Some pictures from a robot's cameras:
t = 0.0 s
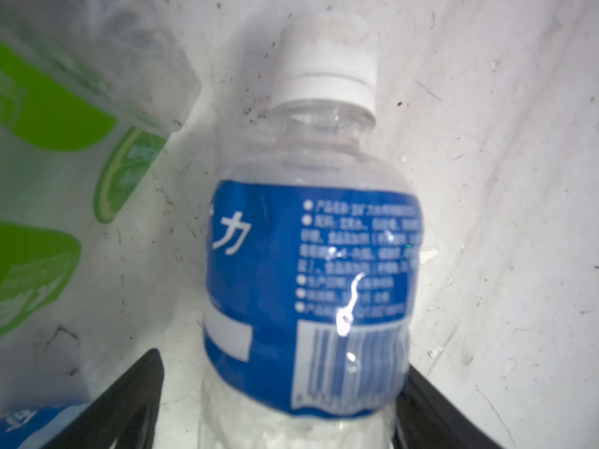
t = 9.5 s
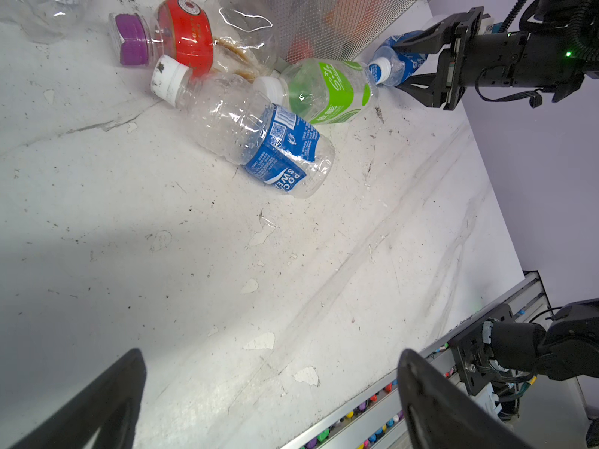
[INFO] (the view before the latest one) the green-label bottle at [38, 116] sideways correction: 0.046 m left
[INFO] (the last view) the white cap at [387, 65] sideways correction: 0.159 m right
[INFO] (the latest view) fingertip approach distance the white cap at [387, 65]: 0.332 m
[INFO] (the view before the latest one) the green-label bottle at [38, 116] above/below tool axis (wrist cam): 0.082 m up
